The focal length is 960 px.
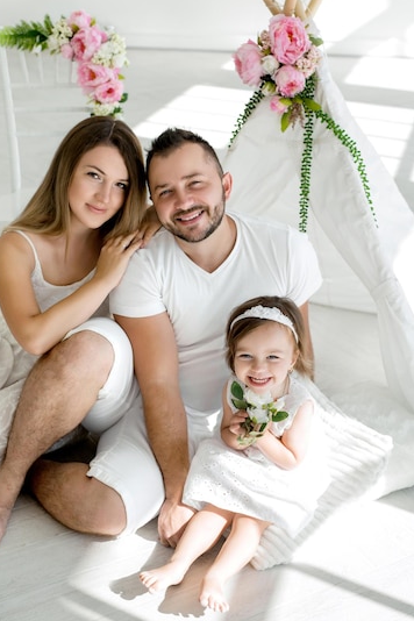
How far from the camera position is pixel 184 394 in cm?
258

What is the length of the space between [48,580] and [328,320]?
1.57 m

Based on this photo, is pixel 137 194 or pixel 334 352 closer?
pixel 137 194

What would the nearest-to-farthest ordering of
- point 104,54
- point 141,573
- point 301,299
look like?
point 141,573
point 301,299
point 104,54

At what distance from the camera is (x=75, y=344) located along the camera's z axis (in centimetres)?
235

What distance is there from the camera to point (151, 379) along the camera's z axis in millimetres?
2442

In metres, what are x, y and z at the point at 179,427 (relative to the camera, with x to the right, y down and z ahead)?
(-0.07, 0.29, 2.43)

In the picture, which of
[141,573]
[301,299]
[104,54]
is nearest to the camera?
[141,573]

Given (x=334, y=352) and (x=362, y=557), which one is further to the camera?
(x=334, y=352)

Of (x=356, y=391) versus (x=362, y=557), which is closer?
(x=362, y=557)

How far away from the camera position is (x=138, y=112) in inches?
222

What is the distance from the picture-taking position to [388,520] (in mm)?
2434

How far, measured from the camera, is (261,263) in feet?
8.28

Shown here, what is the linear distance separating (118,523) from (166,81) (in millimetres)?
4449

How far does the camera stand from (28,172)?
476cm

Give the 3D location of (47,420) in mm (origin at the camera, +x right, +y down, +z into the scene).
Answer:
(-395, 271, 2380)

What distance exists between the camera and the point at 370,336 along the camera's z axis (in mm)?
3318

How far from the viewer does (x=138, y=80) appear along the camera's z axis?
20.5 ft

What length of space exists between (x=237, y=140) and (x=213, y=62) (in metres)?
3.98

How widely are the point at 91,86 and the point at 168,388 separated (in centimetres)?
115

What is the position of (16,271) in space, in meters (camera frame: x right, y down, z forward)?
(-0.48, -0.10, 2.43)

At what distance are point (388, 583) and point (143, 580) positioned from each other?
0.57m

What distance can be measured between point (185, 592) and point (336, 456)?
0.54 meters
